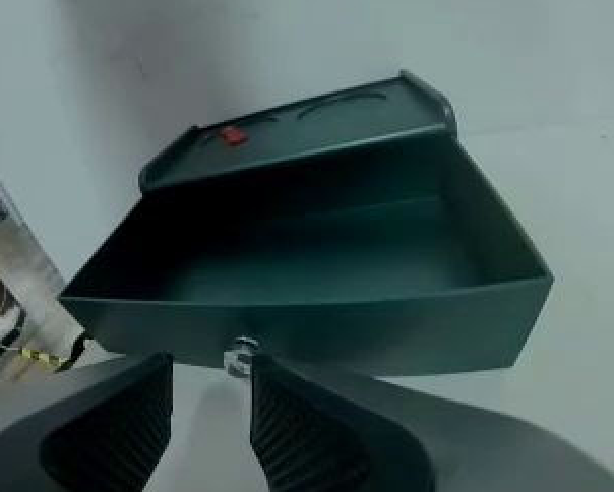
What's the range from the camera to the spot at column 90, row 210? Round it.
approx. 47 cm
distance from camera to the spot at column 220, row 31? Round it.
approx. 27 cm
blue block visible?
no
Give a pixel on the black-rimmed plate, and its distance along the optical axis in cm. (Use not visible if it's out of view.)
not visible
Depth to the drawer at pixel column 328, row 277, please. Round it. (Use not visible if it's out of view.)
approx. 20 cm
